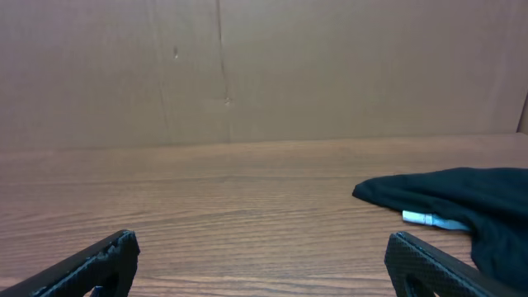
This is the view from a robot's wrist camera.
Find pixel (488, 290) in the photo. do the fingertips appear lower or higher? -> Higher.
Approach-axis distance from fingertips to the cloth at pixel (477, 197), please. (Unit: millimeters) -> 210 millimeters.
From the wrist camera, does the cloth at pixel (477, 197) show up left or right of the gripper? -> Right.
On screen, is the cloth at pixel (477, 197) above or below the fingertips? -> Above.
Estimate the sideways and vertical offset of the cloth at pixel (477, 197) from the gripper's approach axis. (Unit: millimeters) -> Right: 273 millimeters, down: 127 millimeters.
